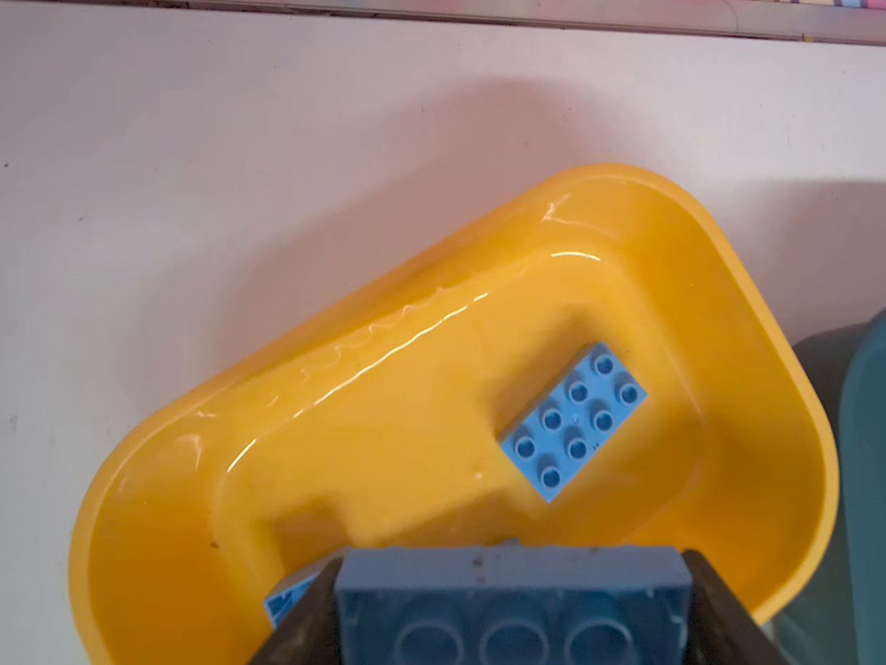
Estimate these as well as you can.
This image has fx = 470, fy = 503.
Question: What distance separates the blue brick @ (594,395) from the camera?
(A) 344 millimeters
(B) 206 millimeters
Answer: B

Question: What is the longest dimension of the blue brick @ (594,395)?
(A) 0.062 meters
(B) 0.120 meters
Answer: A

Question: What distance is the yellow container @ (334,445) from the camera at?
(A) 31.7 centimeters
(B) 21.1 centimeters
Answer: B

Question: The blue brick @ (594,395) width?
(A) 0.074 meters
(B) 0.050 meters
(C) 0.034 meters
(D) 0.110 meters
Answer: C

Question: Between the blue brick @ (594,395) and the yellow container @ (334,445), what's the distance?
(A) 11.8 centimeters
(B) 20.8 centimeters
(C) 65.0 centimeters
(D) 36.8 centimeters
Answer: A

